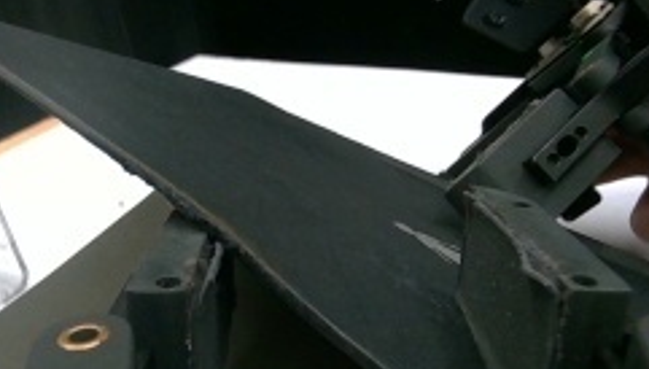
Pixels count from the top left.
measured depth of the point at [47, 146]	43.3 centimeters
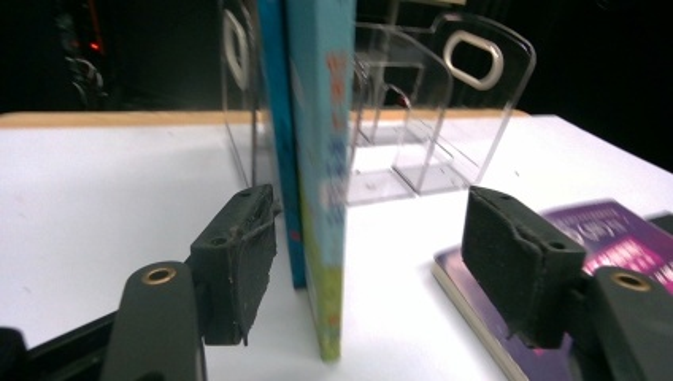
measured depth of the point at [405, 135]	33.8 centimeters
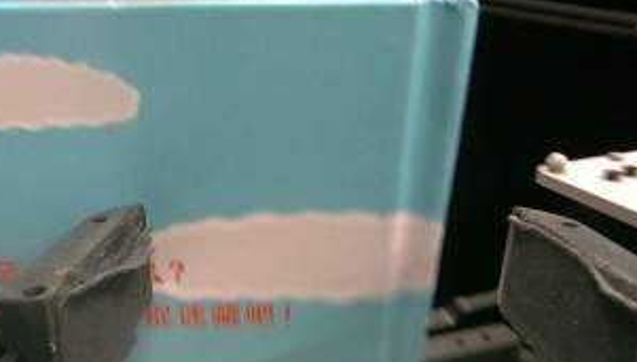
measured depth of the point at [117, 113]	10.9 centimeters
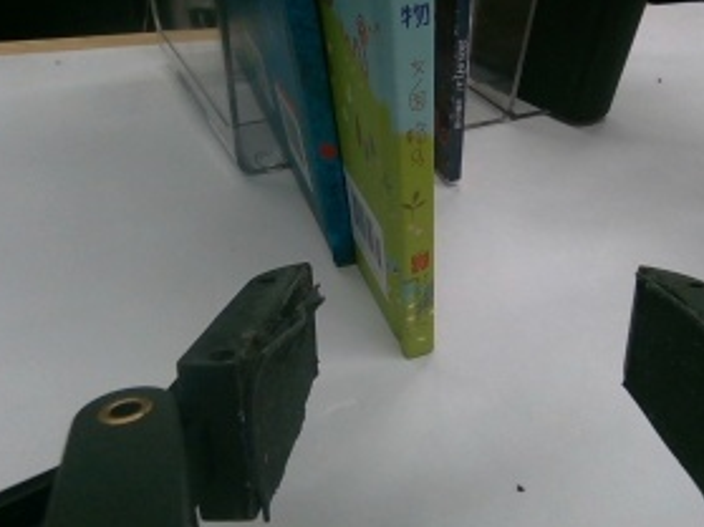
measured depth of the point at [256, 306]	8.5 centimeters
